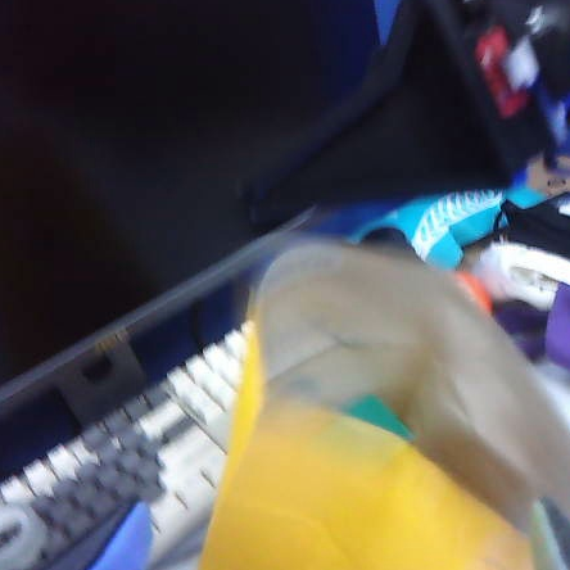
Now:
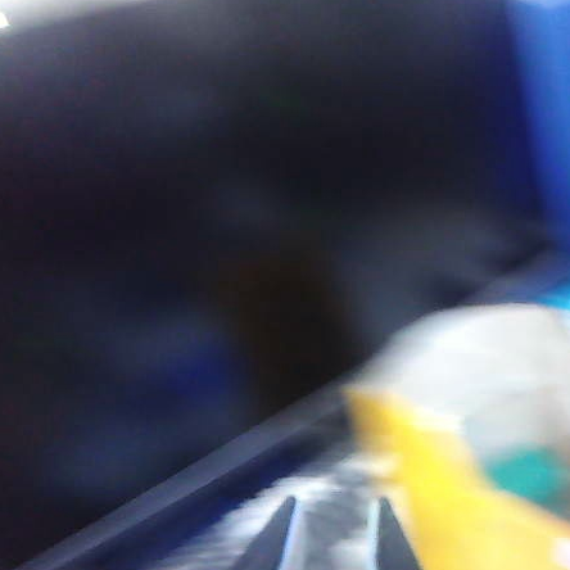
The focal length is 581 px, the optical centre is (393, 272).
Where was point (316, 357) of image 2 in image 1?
[65, 296]
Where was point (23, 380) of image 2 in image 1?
out of view
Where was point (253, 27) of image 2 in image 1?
out of view
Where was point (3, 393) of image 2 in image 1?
out of view
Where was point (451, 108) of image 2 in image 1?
out of view
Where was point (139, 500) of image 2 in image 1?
out of view
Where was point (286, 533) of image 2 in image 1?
on the gripper
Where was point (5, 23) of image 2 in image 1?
out of view
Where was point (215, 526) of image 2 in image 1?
out of view
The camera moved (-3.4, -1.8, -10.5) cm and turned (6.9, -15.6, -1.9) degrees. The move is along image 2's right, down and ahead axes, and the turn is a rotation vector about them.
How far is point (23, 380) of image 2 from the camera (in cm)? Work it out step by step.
Same point in image 1: out of view, so can't triangulate
Depth ≈ 39.3 cm
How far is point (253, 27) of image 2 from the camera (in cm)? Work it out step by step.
Same point in image 1: out of view, so can't triangulate
Depth ≈ 42.2 cm
